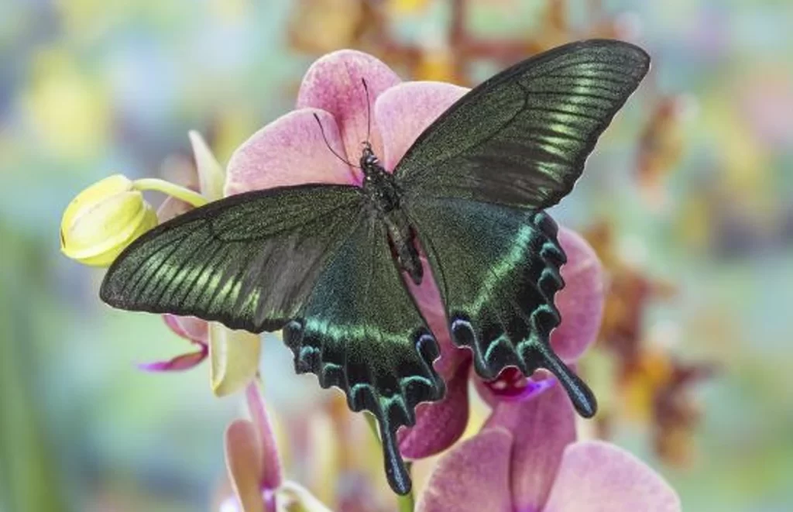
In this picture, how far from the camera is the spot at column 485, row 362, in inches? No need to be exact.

Approx. 13 in.

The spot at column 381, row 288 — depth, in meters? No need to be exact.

Approx. 0.33 m.

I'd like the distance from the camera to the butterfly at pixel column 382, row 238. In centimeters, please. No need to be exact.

Approx. 33 cm.

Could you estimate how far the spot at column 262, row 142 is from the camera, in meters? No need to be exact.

Approx. 0.34 m.

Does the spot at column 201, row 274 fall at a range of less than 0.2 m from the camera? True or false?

False.

